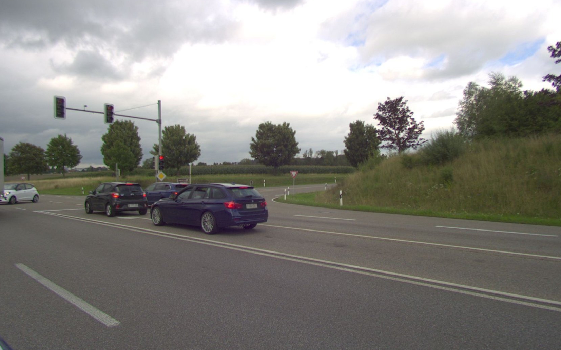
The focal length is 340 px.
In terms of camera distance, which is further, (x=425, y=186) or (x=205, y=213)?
(x=425, y=186)

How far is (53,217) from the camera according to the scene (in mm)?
14619

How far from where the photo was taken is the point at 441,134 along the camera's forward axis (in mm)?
24010

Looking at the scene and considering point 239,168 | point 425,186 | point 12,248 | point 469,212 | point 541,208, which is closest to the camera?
point 12,248

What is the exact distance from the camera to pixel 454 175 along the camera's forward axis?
68.3ft

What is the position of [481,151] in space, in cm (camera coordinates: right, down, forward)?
(1344, -151, 2335)

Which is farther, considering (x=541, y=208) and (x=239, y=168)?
(x=239, y=168)

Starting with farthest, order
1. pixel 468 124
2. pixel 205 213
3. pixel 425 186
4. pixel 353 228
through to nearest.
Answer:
pixel 468 124 > pixel 425 186 > pixel 353 228 > pixel 205 213

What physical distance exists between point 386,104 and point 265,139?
2875 cm

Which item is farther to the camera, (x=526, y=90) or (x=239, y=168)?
(x=239, y=168)

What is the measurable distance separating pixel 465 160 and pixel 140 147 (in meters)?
68.7

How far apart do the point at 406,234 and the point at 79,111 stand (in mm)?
20940

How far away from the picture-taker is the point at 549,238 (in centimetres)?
908

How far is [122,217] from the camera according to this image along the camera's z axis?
14.4 meters

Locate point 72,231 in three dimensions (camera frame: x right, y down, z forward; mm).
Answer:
(-6462, 1694, 10196)

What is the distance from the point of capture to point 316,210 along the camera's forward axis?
19.5 metres

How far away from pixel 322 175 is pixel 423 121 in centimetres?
3298

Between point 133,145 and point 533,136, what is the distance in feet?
226

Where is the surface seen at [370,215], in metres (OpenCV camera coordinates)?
(4.25, 1.85, 16.23)

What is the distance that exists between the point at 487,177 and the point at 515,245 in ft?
42.7

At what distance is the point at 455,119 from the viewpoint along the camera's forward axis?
4344 centimetres

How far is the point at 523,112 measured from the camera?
1083 inches

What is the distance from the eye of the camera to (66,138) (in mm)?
67069
